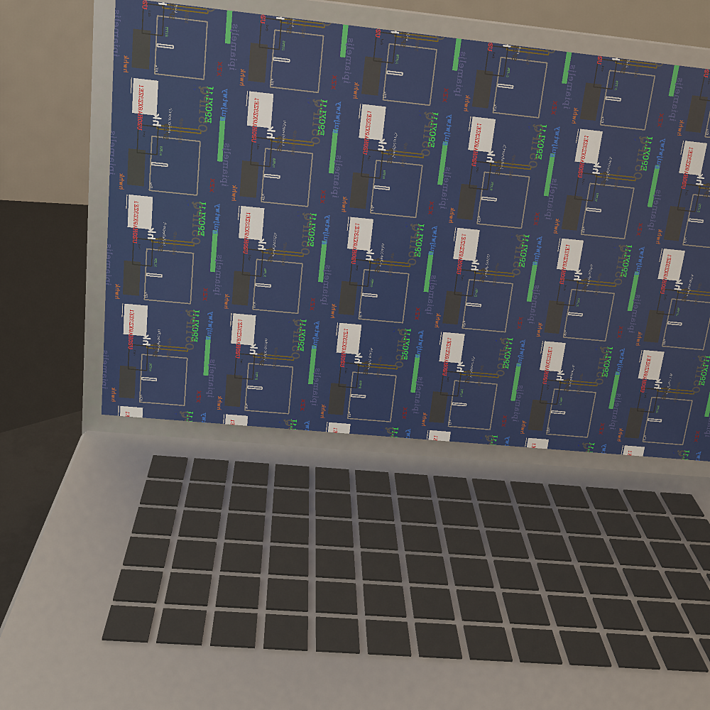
Looking through the camera, the laptop located at (382, 371) is about forty-two centimetres away.
Along the camera's viewing axis, the spot at pixel (434, 473) is forty-two centimetres out.
The spot at pixel (212, 65) is at a depth of thirty-seven centimetres.
From the viewpoint of this photo, the spot at pixel (709, 14) is three hundred eleven centimetres away.
The real-world distance between the spot at pixel (212, 65) and the laptop located at (382, 371) is approximately sixteen centimetres.
Between the spot at pixel (481, 217) and the spot at pixel (411, 6), the one that lies farther from the camera is the spot at pixel (411, 6).
The distance between the lens and the spot at pixel (424, 696) is thirty centimetres.
Seen from the camera, the spot at pixel (259, 307) lies at a depth of forty centimetres.
